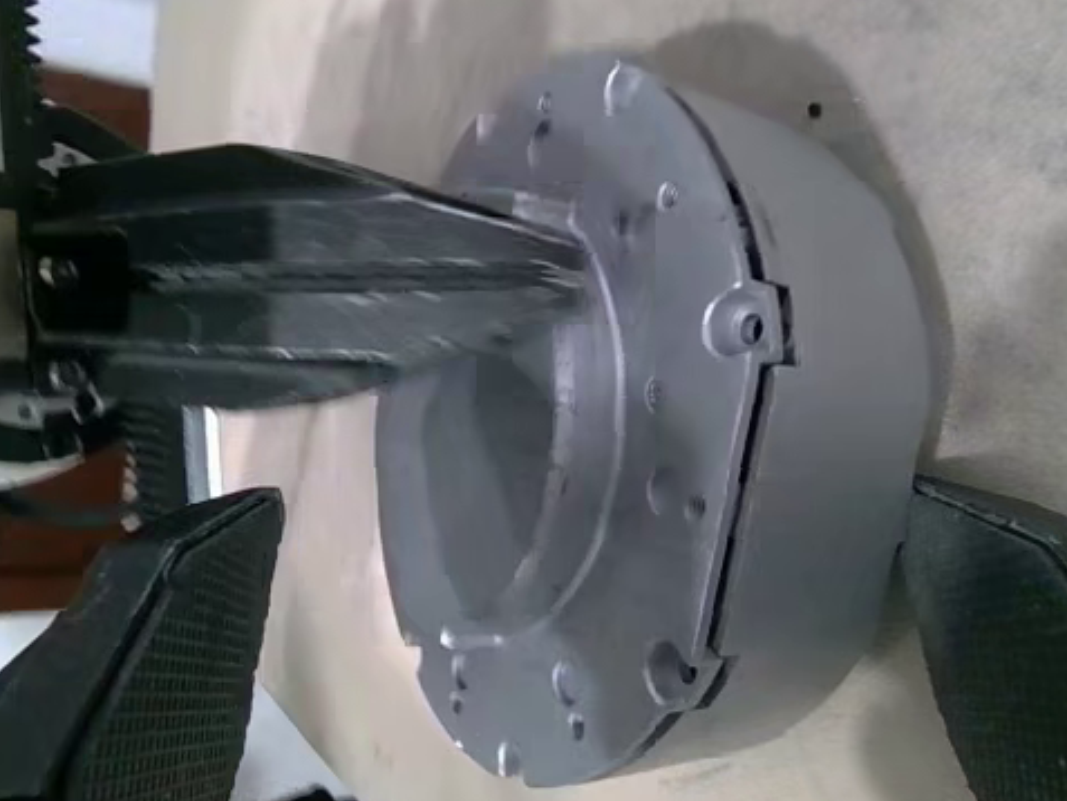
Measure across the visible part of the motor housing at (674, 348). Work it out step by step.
Real size ≈ 8.0 cm
Opposite edges: (550, 787), (742, 111)
Size in the image = √((742 - 550)² + (787 - 111)²) = 703 px
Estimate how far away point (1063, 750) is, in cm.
6.9
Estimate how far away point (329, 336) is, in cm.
10.9
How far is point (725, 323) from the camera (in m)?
0.081
